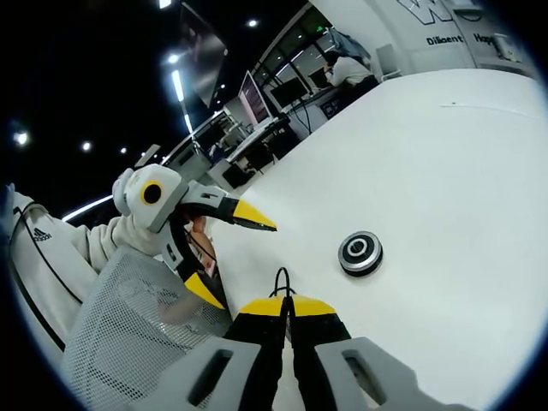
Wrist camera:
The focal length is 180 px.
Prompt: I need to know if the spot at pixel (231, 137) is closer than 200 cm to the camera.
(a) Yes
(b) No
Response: b

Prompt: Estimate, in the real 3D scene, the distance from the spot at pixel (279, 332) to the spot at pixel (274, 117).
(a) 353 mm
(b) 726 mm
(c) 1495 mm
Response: b

